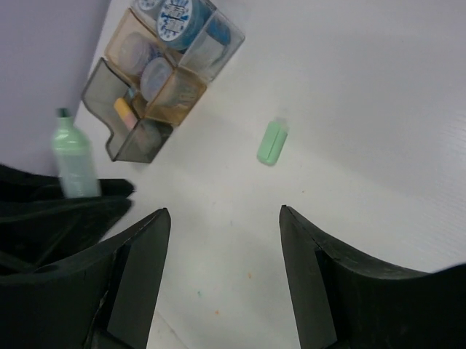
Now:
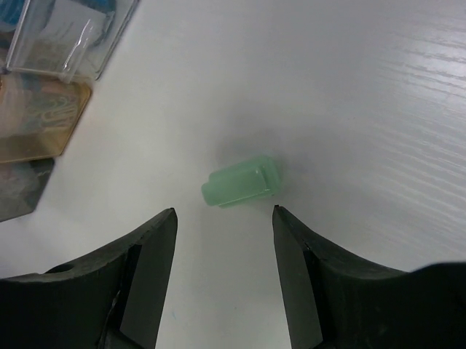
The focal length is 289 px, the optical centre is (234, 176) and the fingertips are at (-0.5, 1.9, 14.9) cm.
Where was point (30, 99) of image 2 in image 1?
[178, 84]
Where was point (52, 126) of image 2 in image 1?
[181, 104]
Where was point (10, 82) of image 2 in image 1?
[175, 73]
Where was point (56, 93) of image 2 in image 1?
[189, 84]
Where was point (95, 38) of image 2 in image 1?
[217, 58]
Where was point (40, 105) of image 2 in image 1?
[181, 89]
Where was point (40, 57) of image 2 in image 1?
[192, 62]
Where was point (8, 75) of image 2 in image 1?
[176, 68]
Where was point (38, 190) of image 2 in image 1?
[158, 147]
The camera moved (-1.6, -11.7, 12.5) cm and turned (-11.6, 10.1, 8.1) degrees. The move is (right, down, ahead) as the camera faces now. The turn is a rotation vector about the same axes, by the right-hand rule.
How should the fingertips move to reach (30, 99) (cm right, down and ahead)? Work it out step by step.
In image 1: (178, 84)
Lens distortion: small
With the camera's turn undone = (178, 84) rotated by (11.6, -10.1, -8.1) degrees = (95, 21)
Shift in y = 21 - 99 = -78 px
Pixels from centre = 21 - 176 = -155 px
Depth = (focal length · move down - pixels from centre · move ahead) / shift = (289 · (-11.7) - (-155) · 12.5) / (-78) = (-3381.3 - (-1937.5)) / (-78) = -1443.8 / (-78) = 18.5 cm
Right of the camera ≈ -13.3 cm
Down from the camera ≈ -5.0 cm
From the fingertips = (right, down, depth) - fingertips = (-13.3, -5.0, 18.5) - (-0.5, 1.9, 14.9) = (-12.8, -6.9, 3.6) cm
If I closed now, would that point be between the fingertips? no
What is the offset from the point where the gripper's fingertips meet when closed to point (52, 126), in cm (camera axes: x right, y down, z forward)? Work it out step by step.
In image 1: (181, 104)
Lens distortion: small
With the camera's turn undone = (181, 104) rotated by (11.6, -10.1, -8.1) degrees = (104, 45)
Shift in y = 45 - 126 = -81 px
Pixels from centre = 45 - 176 = -131 px
Depth = (focal length · move down - pixels from centre · move ahead) / shift = (289 · (-11.7) - (-131) · 12.5) / (-81) = (-3381.3 - (-1637.5)) / (-81) = -1743.8 / (-81) = 21.5 cm
Right of the camera ≈ -13.8 cm
Down from the camera ≈ -3.8 cm
From the fingertips = (right, down, depth) - fingertips = (-13.8, -3.8, 21.5) - (-0.5, 1.9, 14.9) = (-13.3, -5.7, 6.6) cm
If I closed now, would that point be between the fingertips? no
